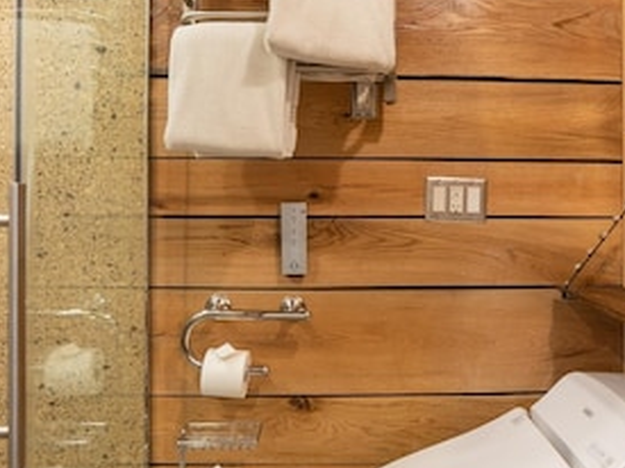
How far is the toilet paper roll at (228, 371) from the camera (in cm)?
133.0
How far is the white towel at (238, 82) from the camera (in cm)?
129.6
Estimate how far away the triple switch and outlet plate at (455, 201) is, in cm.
148.8
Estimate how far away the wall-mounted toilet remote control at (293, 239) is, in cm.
146.4
